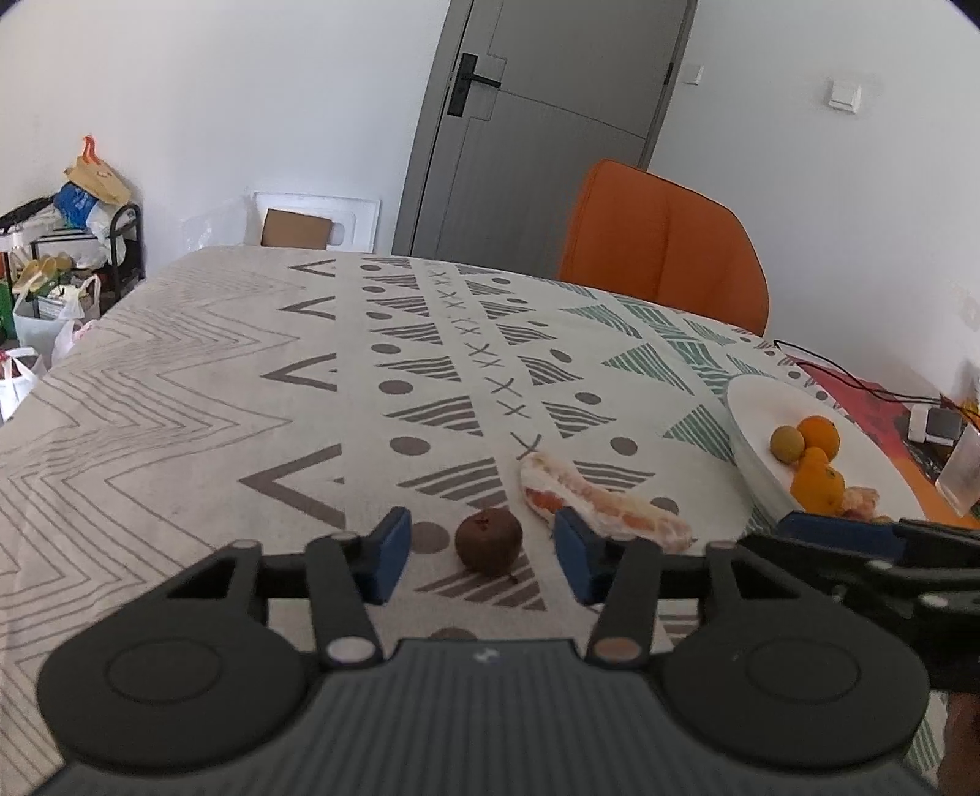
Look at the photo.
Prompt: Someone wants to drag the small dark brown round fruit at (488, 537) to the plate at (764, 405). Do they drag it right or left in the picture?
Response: Right.

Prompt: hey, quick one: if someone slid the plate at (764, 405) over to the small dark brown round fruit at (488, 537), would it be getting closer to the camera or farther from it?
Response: Closer.

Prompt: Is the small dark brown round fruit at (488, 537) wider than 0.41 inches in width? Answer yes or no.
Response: Yes.

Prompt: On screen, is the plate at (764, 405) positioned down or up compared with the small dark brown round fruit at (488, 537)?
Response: Up.

